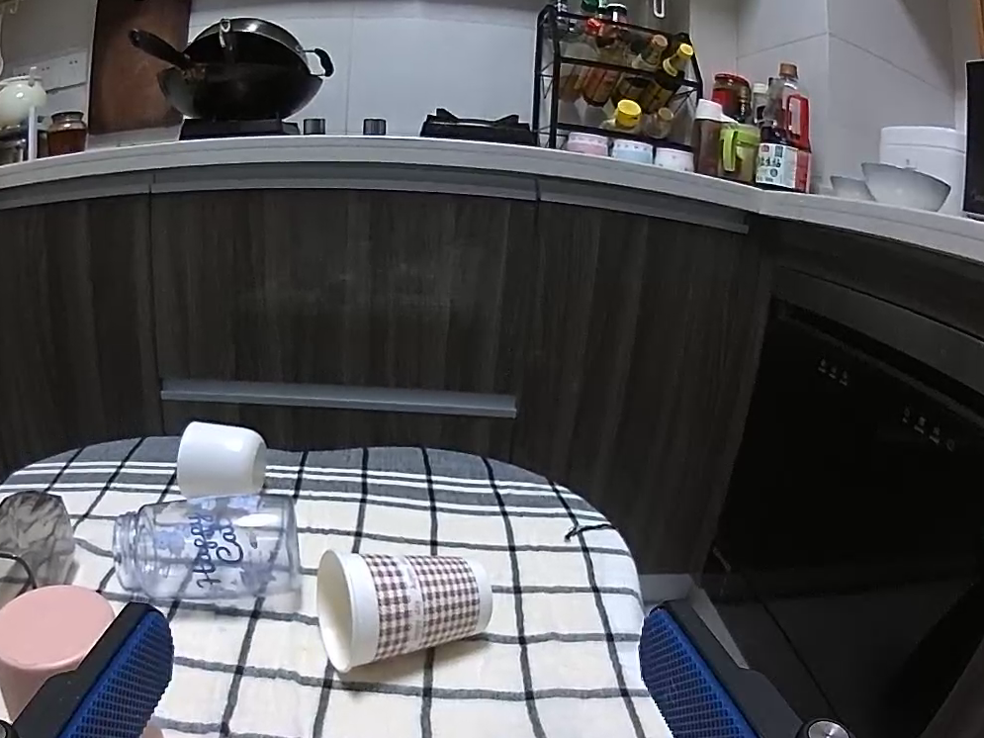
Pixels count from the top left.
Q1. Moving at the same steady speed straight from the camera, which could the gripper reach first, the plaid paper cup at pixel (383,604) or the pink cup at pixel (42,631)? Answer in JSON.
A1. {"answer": "the pink cup"}

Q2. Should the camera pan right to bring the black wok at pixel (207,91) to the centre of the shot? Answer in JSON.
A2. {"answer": "no"}

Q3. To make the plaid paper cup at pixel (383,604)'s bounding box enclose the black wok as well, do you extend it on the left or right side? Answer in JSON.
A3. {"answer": "left"}

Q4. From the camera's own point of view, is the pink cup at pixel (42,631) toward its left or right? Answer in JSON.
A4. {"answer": "left"}

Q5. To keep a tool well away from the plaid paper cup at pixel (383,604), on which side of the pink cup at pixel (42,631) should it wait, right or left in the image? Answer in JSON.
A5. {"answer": "left"}

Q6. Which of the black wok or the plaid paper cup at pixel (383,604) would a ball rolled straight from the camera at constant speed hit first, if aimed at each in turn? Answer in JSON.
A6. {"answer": "the plaid paper cup"}

